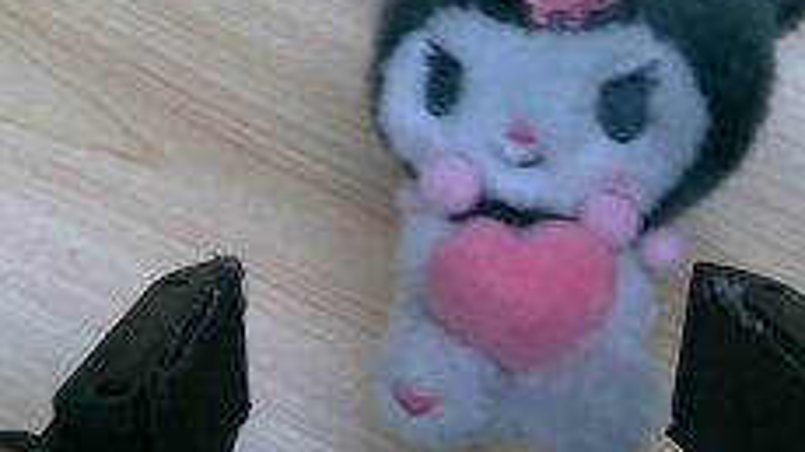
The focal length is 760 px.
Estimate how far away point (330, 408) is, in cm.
17.5
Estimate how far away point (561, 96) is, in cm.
12.4
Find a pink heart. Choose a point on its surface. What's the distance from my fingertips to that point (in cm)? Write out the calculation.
Where the fingertips would meet: at (461, 331), depth ≈ 11.2 cm
Pink heart: at (519, 282), depth ≈ 11.9 cm
Forward = object depth - fingertip depth = 11.9 - 11.2 = 0.7 cm
Right of the fingertips ≈ 1.0 cm
Down from the fingertips ≈ -0.7 cm
Straight-line distance = √(forward² + right² + down²) = √(0.7² + 1.0² + (-0.7)²) = 1.4 cm
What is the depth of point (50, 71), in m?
0.172
